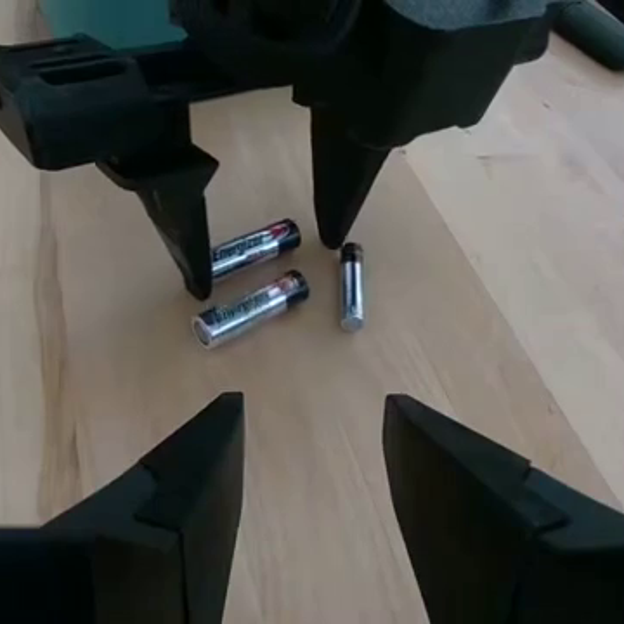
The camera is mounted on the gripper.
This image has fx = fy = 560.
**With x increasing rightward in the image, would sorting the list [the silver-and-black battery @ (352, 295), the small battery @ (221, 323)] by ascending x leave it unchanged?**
No.

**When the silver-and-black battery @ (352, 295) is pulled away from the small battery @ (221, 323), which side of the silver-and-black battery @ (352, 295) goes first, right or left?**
Right.

